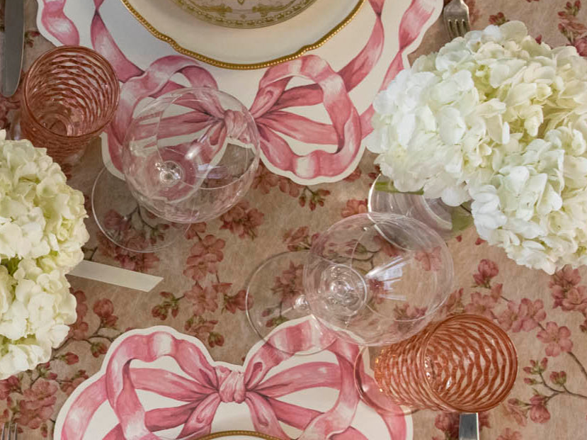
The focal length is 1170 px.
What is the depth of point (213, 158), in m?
1.02
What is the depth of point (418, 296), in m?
1.00
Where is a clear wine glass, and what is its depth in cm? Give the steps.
Position in the image: (354, 283)
Opposite edges: (248, 310), (450, 258)
Apparent span = sqrt((450 - 248)**2 + (310 - 258)**2) = 209 px
Real span ~ 18.2 cm
Distance from the camera = focal length * real span / apparent span = 1170 * 18.2 / 209 = 101.9 cm
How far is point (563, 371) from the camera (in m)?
1.11
